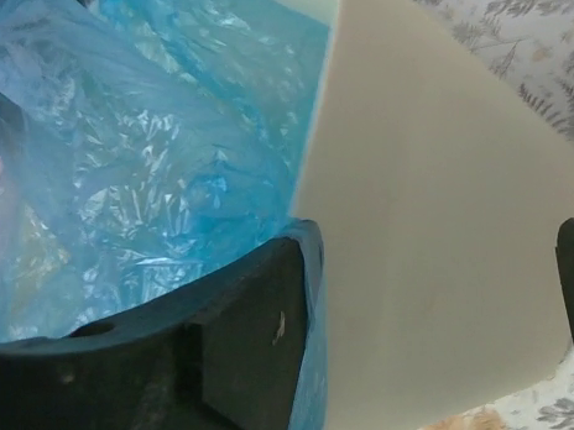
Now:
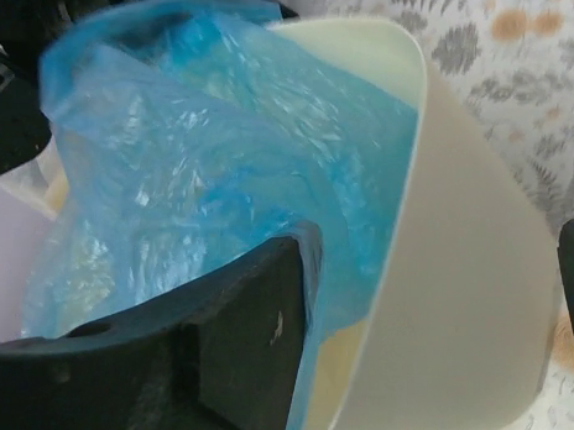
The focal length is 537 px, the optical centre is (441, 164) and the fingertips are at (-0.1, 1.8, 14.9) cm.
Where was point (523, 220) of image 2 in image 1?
[547, 153]
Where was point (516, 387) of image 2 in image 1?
[547, 341]
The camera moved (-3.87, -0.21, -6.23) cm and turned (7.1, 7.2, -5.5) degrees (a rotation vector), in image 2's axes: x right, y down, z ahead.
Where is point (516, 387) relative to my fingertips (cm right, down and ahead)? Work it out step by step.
Match in image 1: (547, 341)
Lens distortion: small
With the camera's turn undone = (547, 341) rotated by (-7.1, -7.2, 5.5) degrees = (461, 422)
Shift in x = 461 − 516 = -55 px
Pixels from centre = 461 − 441 = 20 px
Depth = (focal length × move right − pixels from centre × move ahead) ÷ shift = (537 × (-3.87) − 20 × (-6.23)) ÷ (-55) = (-2078.19 − (-124.6)) ÷ (-55) = -1953.59 ÷ (-55) = 35.5 cm
Right of the camera = (x − centre x) × depth ÷ focal length = (516 − 441) × 35.5 ÷ 537 = 5.0 cm
Down from the camera = (y − centre y) × depth ÷ focal length = (387 − 164) × 35.5 ÷ 537 = 14.7 cm
From the fingertips = (right, down, depth) − fingertips = (5.0, 14.7, 35.5) − (-0.1, 1.8, 14.9) = (5.1, 12.9, 20.6) cm
Would closing now pinch that exact spot? no
